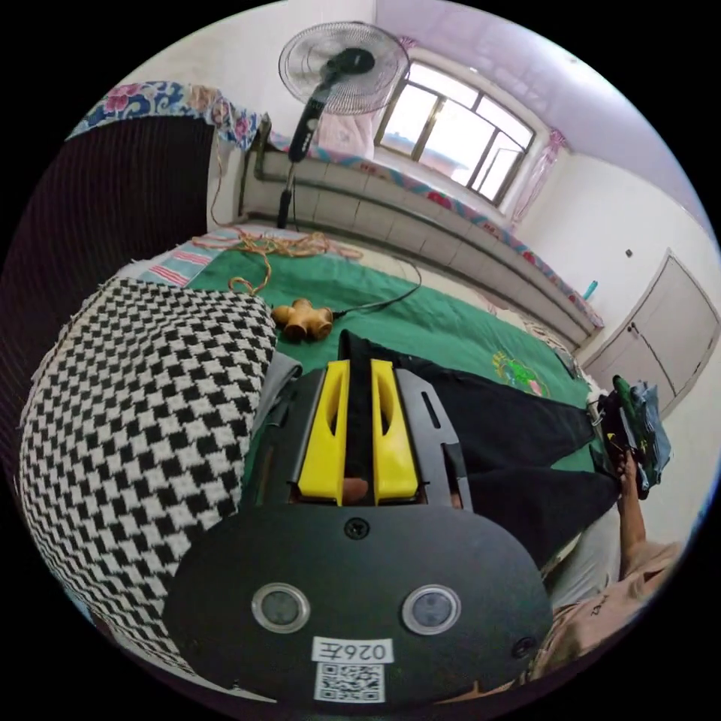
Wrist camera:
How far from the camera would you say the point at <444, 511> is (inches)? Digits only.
1.9
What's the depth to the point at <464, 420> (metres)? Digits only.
0.324
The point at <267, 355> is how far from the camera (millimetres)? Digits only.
221
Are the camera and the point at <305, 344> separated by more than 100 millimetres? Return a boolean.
true
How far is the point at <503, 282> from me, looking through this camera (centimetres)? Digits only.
124.2
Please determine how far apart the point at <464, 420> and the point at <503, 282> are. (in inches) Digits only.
56.0
